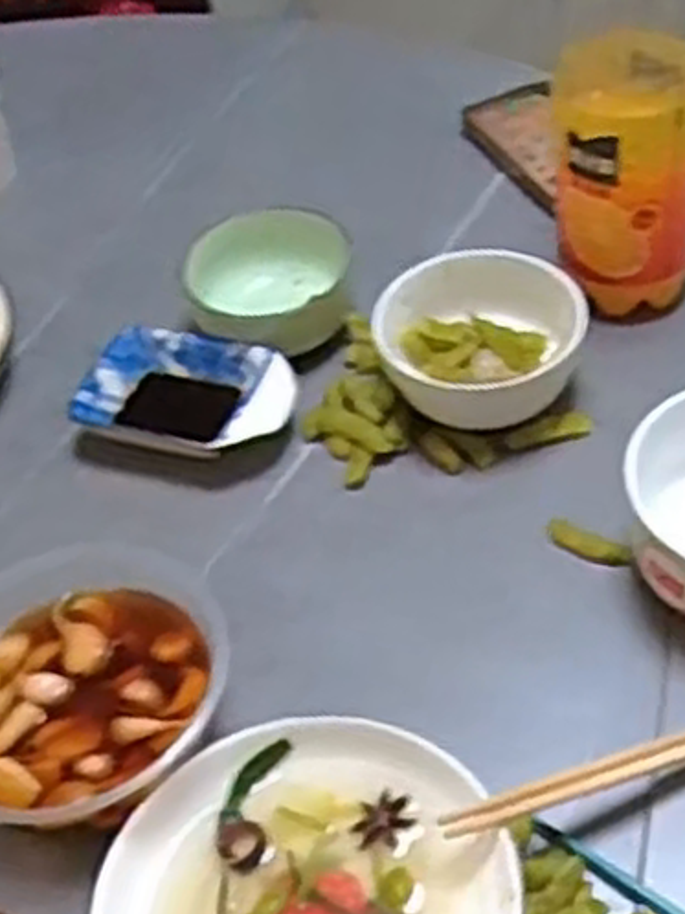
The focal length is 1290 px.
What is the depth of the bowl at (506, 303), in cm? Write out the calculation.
Opposite edges: (370, 330), (588, 330)
Actual size ~ 12.9 cm
Size in pixels = 588 - 370 = 218 px
Distance from the camera = focal length * actual size / size in pixels = 1290 * 12.9 / 218 = 76.3 cm
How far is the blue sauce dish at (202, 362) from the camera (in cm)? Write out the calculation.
Opposite edges: (85, 374), (293, 413)
Actual size ~ 12.6 cm
Size in pixels = sqrt((293 - 85)**2 + (413 - 374)**2) = 212 px
Distance from the camera = focal length * actual size / size in pixels = 1290 * 12.6 / 212 = 76.7 cm
